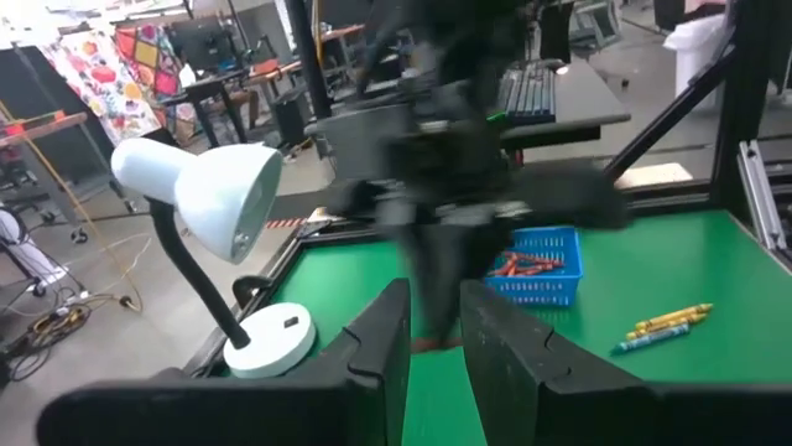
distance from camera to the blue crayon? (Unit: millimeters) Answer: 431 millimeters.
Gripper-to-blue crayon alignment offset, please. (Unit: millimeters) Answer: 263 millimeters right, 205 millimeters down.
